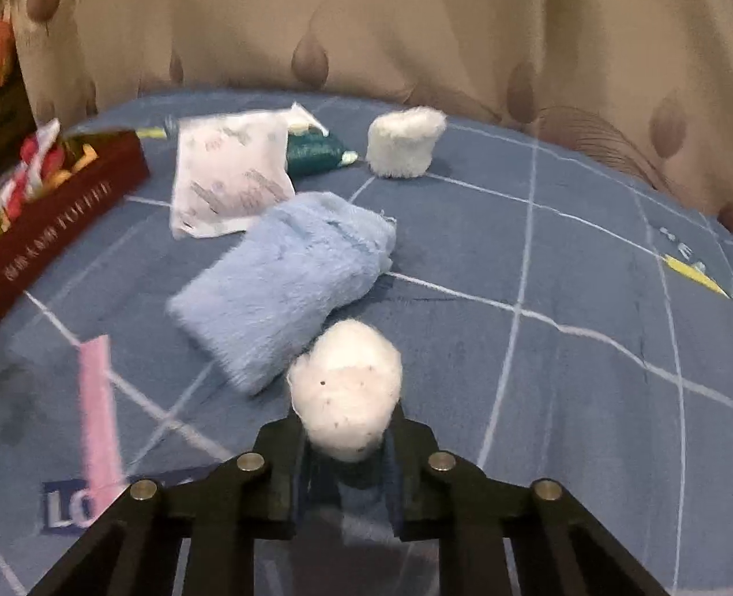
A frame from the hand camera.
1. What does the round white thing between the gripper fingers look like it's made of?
Cotton or similar soft fibre
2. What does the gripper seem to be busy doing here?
It seems to be picking up or holding a soft white ball above the table.
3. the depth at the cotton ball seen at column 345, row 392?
3.7 inches
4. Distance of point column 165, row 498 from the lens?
2.5 inches
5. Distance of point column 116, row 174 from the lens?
9.4 inches
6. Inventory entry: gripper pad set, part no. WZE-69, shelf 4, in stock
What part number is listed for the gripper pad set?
WZE-69
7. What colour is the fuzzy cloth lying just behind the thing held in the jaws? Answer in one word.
Blue
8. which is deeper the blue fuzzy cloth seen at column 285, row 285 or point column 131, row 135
point column 131, row 135
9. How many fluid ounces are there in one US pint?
There are 16 US fluid ounces in one US pint.
